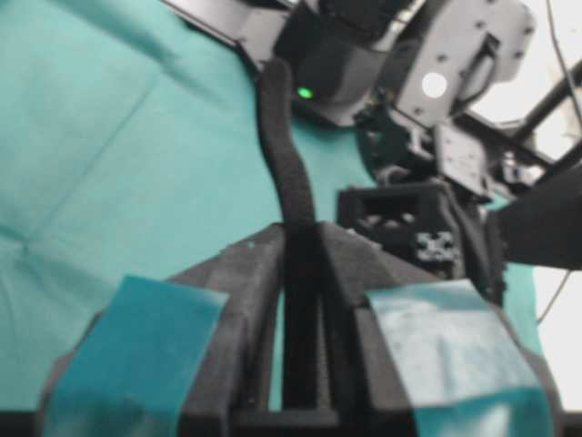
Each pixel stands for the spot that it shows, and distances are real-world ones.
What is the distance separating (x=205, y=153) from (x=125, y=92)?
0.10 metres

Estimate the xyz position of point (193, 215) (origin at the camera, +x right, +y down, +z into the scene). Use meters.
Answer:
(-0.077, 0.001, 0.505)

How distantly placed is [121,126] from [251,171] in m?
0.13

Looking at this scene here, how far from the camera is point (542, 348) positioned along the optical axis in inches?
24.54

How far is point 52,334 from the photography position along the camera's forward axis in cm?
37.0

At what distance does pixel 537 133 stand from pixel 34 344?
0.96 metres

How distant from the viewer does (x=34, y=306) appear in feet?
1.24

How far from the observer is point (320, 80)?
731mm

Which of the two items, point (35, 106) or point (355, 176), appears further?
point (355, 176)

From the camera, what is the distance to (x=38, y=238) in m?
0.41

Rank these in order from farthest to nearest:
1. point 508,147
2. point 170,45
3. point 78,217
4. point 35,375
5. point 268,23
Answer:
1. point 508,147
2. point 268,23
3. point 170,45
4. point 78,217
5. point 35,375

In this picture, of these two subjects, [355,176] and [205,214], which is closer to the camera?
[205,214]

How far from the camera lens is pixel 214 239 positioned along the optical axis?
0.50m

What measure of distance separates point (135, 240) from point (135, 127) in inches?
5.54

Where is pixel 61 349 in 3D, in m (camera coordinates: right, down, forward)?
(-0.140, 0.086, 0.367)

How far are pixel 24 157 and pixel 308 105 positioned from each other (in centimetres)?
36.6

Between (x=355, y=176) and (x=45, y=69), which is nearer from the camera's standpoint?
(x=45, y=69)

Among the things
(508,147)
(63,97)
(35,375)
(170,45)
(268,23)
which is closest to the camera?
(35,375)

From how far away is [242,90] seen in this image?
675mm

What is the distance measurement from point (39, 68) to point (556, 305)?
63.0cm

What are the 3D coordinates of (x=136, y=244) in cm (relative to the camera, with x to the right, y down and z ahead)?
(-11.3, 2.3, 45.3)

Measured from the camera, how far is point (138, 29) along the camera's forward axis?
0.65 meters

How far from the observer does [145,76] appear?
0.61m
